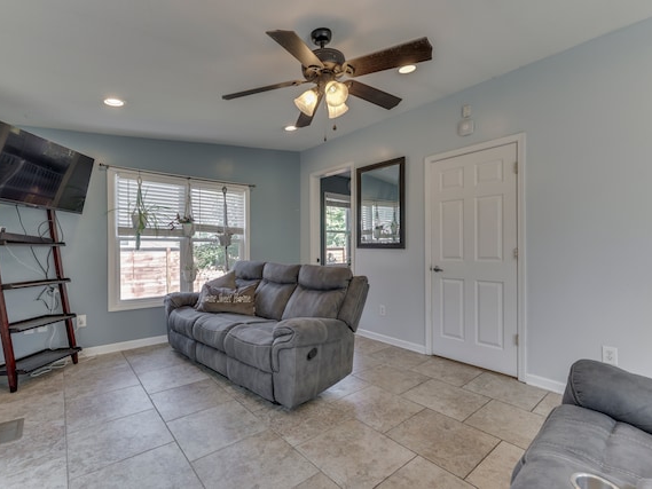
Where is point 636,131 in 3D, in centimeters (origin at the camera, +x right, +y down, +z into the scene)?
(204, -75, 226)

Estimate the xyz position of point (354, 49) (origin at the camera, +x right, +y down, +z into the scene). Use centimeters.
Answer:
(20, -134, 231)

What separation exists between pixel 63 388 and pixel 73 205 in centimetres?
172

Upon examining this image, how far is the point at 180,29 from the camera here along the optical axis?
6.58ft

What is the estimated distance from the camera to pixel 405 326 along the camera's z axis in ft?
12.0

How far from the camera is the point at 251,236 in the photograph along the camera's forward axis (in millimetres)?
4580

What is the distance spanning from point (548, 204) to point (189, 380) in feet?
10.6

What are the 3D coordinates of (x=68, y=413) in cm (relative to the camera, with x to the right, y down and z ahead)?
(-176, 116, 223)

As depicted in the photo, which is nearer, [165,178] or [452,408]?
[452,408]

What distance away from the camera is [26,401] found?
2.42 m

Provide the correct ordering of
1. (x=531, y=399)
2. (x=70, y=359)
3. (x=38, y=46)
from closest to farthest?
(x=38, y=46) → (x=531, y=399) → (x=70, y=359)

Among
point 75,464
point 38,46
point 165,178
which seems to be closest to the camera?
point 75,464

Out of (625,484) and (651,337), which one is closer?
(625,484)

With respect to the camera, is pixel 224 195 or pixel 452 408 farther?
pixel 224 195

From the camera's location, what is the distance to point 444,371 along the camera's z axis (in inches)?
119

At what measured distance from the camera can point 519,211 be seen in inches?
110

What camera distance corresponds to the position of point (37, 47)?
208cm

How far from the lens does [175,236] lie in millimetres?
3973

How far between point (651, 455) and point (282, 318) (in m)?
2.43

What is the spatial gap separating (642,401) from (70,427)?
293 cm

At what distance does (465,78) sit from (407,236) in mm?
1552

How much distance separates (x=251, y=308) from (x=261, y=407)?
108cm

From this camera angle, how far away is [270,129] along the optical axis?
152 inches
